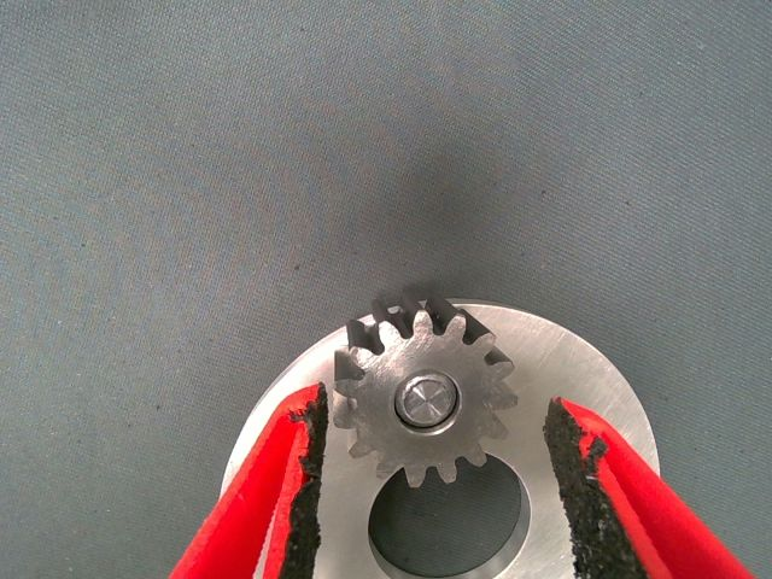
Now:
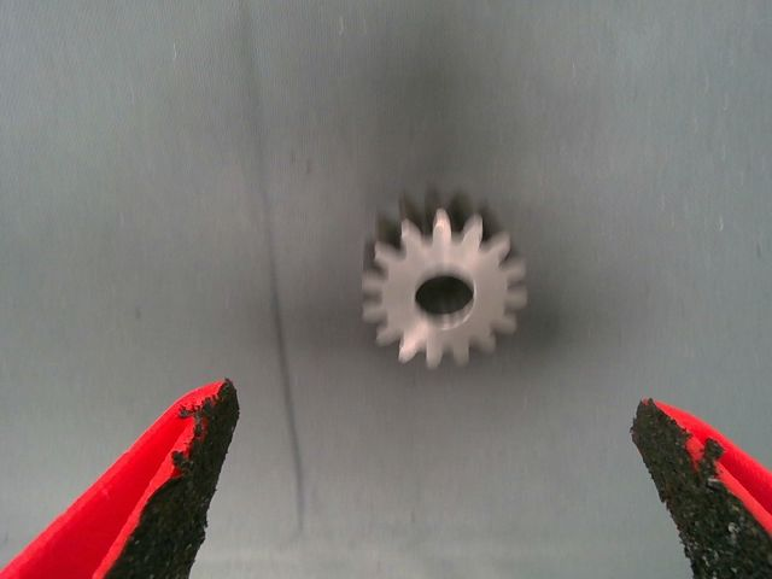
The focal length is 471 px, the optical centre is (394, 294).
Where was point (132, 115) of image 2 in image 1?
out of view
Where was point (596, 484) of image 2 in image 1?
out of view
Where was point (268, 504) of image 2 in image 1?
out of view
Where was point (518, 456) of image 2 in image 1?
out of view
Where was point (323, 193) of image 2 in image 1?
out of view
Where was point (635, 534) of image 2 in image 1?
out of view
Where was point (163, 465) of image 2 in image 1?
on the gripper
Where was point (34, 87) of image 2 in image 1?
out of view
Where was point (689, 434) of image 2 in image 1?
on the gripper
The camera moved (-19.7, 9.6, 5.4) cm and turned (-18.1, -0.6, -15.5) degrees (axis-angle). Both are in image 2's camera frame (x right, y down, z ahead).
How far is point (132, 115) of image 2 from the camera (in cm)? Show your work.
In image 1: out of view, so can't triangulate
Depth by eye ≈ 11.6 cm
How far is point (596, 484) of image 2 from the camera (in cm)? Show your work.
In image 1: out of view, so can't triangulate
Depth by eye ≈ 18.6 cm
